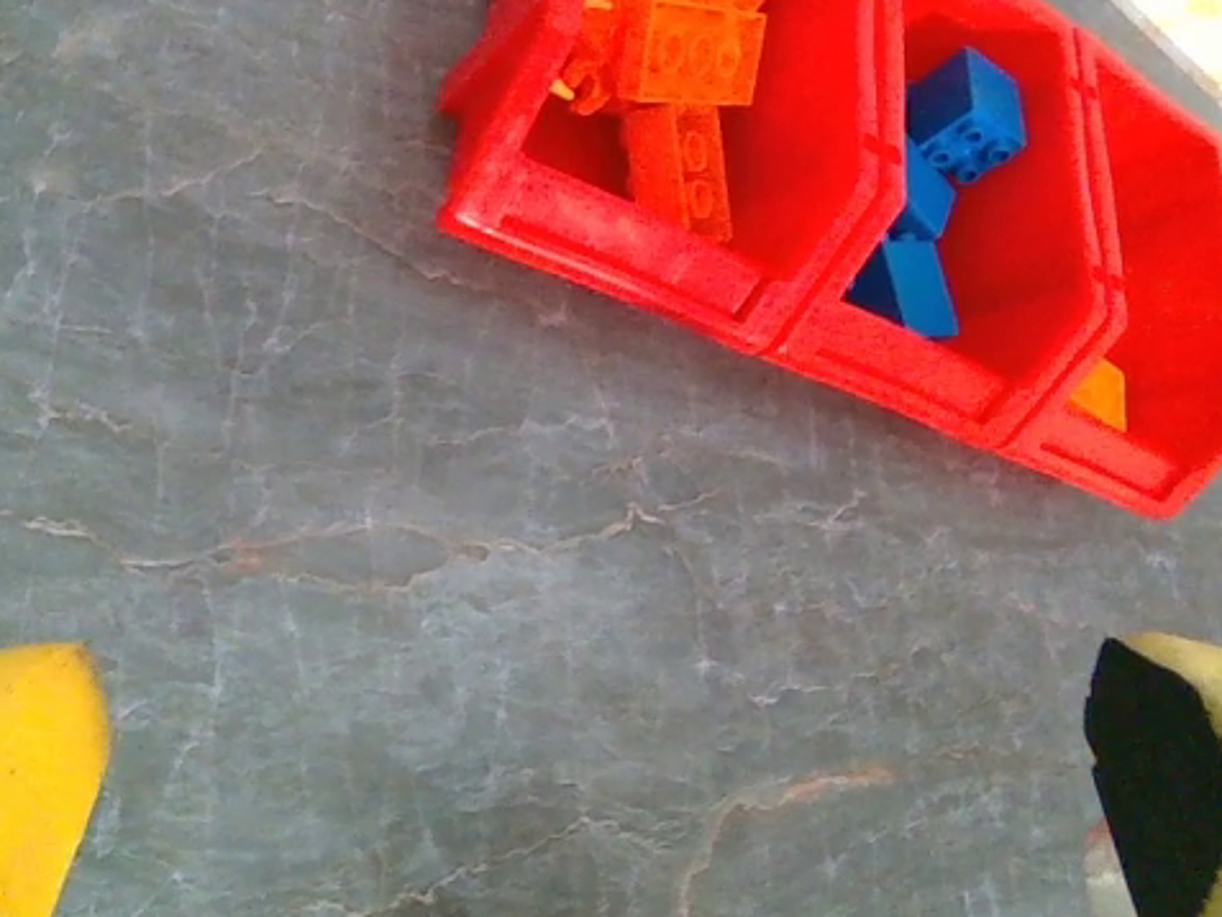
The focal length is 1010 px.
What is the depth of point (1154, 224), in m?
0.483
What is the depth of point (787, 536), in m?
0.355
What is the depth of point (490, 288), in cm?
31.7
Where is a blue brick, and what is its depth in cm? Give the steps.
Position in the image: (967, 129)
Opposite edges: (933, 69), (1001, 162)
Size in the image = √((1001 - 933)² + (162 - 69)²) = 115 px
Real size ≈ 4.7 cm
Depth = focal length × real size / size in the image = 1010 × 4.7 / 115 = 41.3 cm
